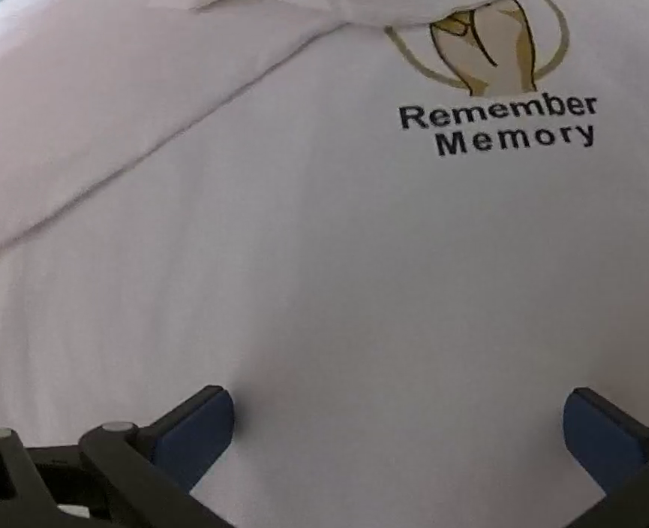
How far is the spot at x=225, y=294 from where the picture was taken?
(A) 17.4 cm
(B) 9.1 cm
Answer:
A
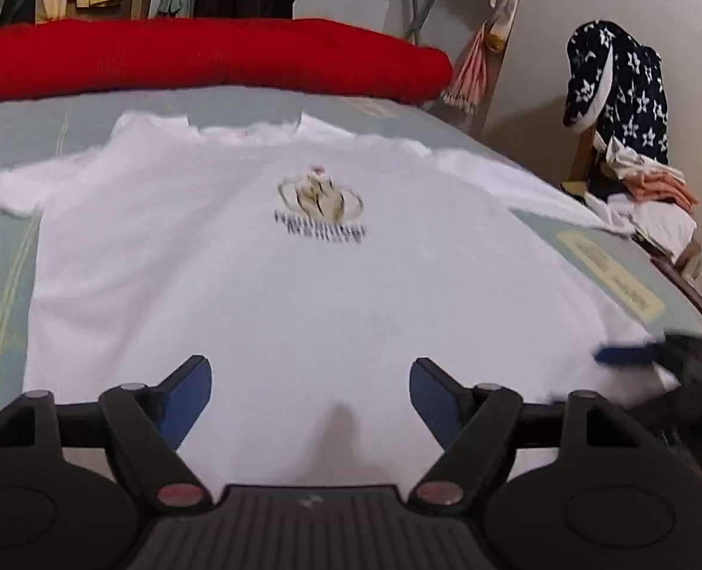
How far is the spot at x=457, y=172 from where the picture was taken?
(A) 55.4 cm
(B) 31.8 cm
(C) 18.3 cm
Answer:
A
